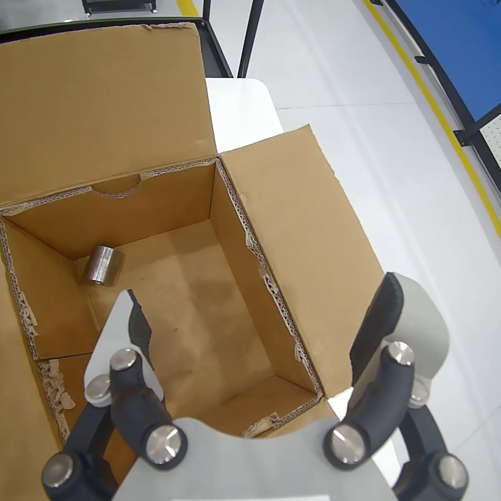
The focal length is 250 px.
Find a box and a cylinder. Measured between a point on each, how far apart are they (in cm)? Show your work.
Box: at (80, 108), depth ≈ 20.7 cm
Cylinder: at (102, 265), depth ≈ 34.2 cm
Gap across the image ≈ 15.6 cm
Depth gap = 34.2 - 20.7 = 13.5 cm
Distance = √(gap across the image² + depth gap²) = √(15.6² + 13.5²) = 20.6 cm
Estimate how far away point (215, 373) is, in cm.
37.4
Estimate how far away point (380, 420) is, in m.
0.060
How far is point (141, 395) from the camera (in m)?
0.072
